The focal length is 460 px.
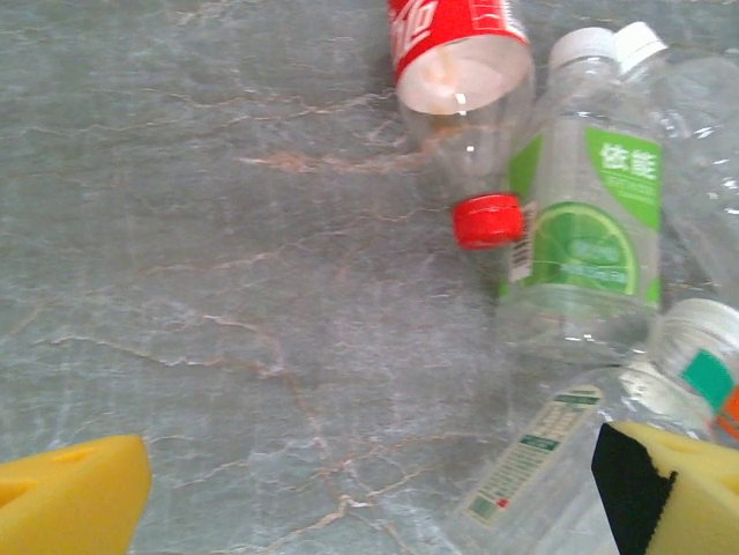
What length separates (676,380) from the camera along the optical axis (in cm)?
19.3

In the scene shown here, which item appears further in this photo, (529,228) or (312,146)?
(312,146)

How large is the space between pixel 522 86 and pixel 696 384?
148mm

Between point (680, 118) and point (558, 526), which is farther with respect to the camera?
point (680, 118)

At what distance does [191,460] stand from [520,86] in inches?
8.56

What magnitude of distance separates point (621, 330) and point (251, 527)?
0.174m

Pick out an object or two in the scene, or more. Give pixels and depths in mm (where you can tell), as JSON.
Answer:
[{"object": "clear white-labelled bottle", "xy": [538, 463]}, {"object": "lime-labelled bottle", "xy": [589, 220], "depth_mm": 184}, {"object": "red-capped bottle", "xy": [462, 68], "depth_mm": 197}]

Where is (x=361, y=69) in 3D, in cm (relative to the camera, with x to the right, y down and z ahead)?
(-0.1, -11.2, 24.3)

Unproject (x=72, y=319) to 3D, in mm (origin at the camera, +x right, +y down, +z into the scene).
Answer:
(-127, 18, 197)

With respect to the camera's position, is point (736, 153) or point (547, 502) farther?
point (736, 153)

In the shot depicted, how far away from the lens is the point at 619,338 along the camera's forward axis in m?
0.179

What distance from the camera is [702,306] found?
0.693 feet

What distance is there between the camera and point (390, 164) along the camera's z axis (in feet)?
0.772

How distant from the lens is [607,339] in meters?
0.180

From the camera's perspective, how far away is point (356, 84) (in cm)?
24.1

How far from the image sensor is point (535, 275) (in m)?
0.185

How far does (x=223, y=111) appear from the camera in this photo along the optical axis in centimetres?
22.6
